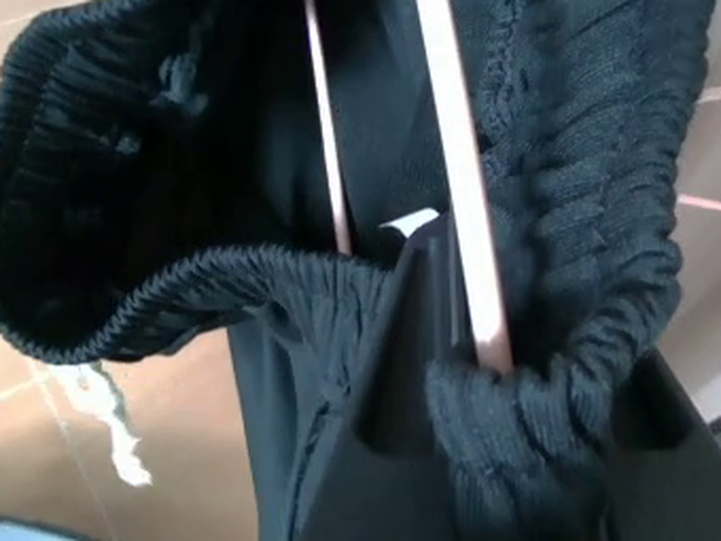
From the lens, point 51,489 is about 1.123 metres away.
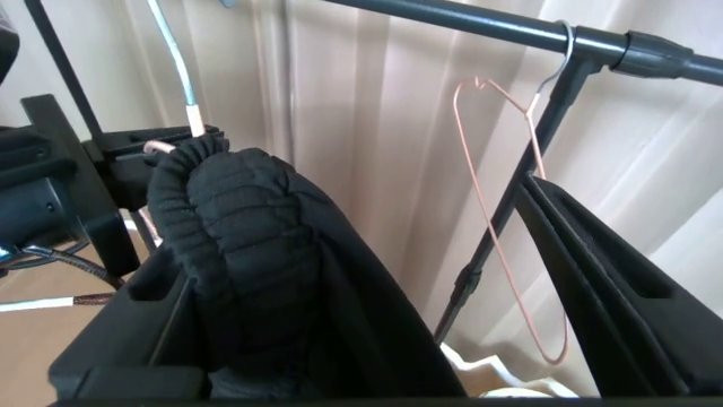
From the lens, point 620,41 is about 0.301 metres away.
